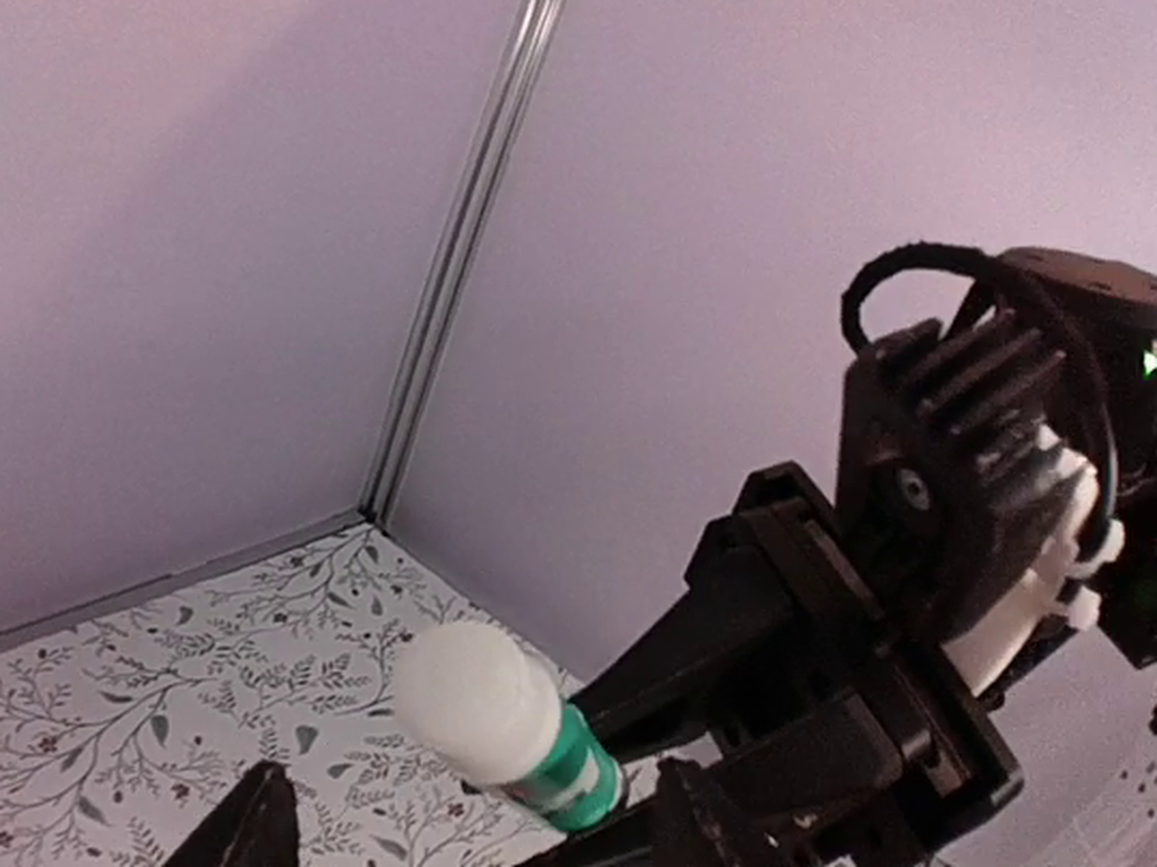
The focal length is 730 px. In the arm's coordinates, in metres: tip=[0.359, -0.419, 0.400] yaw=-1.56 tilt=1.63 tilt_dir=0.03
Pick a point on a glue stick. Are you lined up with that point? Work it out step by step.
Glue stick: pixel (477, 702)
Going straight down, the gripper lands at: (477, 796)
Offset right in the picture ~ -0.009 m
Offset up in the picture ~ -0.006 m, ignoring height (the point only appears above the landing spot because of the viewpoint)
Picture right, in the arm's axes = (cos(yaw), sin(yaw)) = (cos(-1.56), sin(-1.56)) = (0.011, -1.000)
Picture up, in the arm's axes = (-sin(yaw), cos(yaw)) = (1.000, 0.011)
Move = offset right * picture right + offset up * picture up = -0.009 * (0.011, -1.000) + (-0.006) * (1.000, 0.011) = (-0.006, 0.009) m
New position = tip + move = (0.359, -0.419) + (-0.006, 0.009) = (0.353, -0.410) m
Length of the move = sqrt((-0.006)**2 + 0.009**2) = 0.011 m
Lined up (within 0.02 m)? 0.011 < 0.02, so yes
